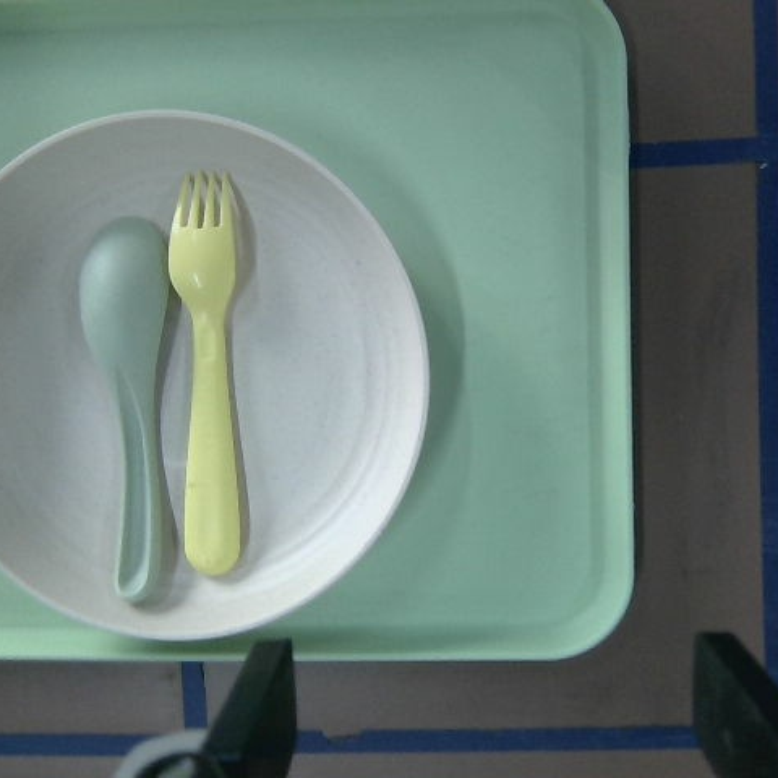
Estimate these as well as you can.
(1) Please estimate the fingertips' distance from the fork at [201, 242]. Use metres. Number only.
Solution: 0.203
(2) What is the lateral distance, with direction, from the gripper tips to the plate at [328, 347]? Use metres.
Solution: left: 0.057
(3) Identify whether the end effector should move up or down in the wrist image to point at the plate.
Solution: up
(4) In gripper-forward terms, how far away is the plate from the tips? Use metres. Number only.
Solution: 0.151
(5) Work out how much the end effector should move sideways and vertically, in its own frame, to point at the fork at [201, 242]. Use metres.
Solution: left: 0.104, up: 0.101
